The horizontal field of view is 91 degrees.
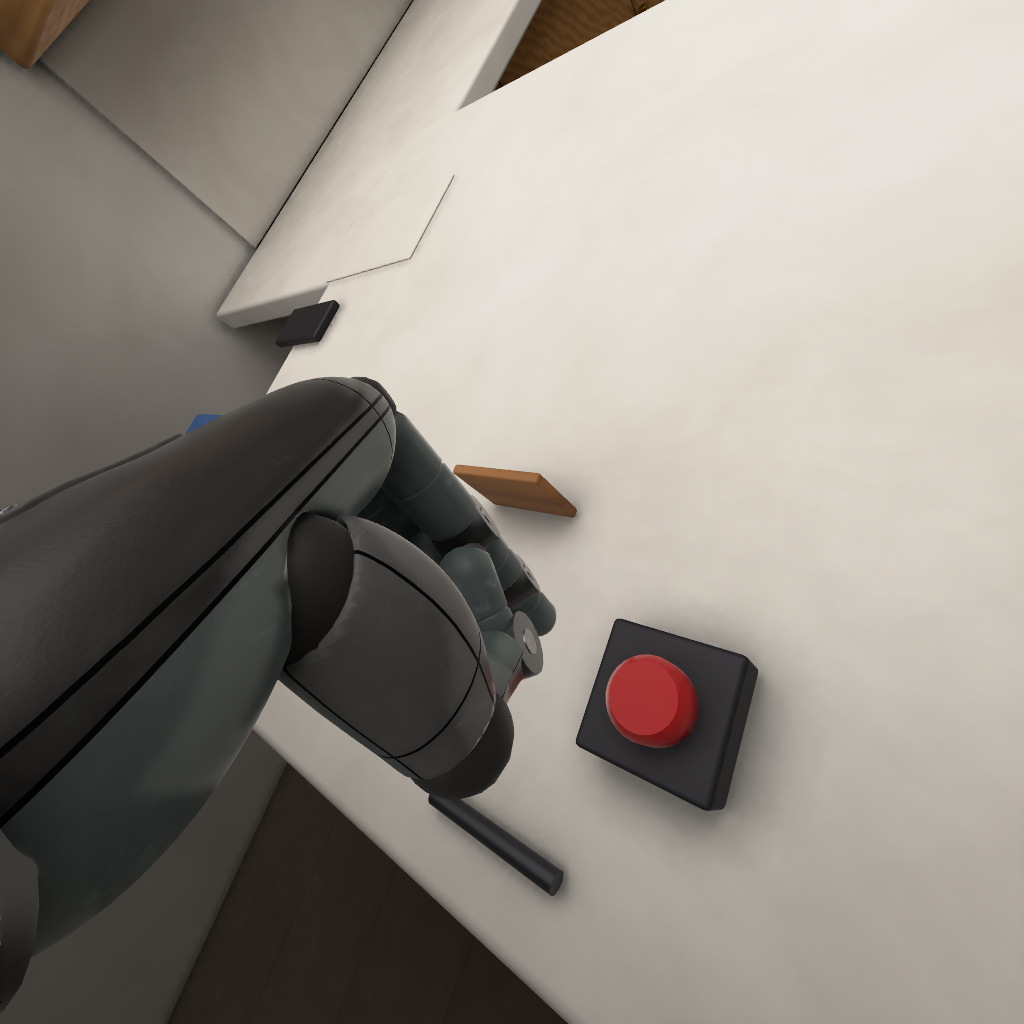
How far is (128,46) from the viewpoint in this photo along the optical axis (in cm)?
123.1

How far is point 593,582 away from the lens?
1.385ft

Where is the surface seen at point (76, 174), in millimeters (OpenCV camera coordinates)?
(-1042, -807, 1206)

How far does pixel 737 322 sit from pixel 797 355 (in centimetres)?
6.9

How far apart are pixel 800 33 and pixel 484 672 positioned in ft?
2.67

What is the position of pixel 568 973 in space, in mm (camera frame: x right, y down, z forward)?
(35, 289, 316)

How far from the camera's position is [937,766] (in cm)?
26.6

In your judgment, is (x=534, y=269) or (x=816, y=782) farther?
(x=534, y=269)

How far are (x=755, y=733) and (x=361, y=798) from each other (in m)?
0.34

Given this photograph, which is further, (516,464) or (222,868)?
(222,868)

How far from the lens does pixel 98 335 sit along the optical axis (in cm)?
127.6

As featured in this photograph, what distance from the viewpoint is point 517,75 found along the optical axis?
134.4 cm

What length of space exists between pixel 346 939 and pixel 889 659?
1724 mm

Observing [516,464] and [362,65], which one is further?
[362,65]

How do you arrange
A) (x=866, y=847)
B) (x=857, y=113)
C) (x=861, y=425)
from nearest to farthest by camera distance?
(x=866, y=847), (x=861, y=425), (x=857, y=113)

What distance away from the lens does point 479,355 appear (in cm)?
65.0

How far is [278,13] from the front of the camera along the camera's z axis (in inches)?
57.91

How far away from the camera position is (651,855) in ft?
1.04

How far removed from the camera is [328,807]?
1.65 metres

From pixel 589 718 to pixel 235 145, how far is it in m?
1.81

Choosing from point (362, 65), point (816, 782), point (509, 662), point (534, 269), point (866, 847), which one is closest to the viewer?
point (509, 662)

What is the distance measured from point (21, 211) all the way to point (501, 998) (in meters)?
2.10

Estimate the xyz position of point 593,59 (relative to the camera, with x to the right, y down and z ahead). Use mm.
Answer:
(134, -744, 828)
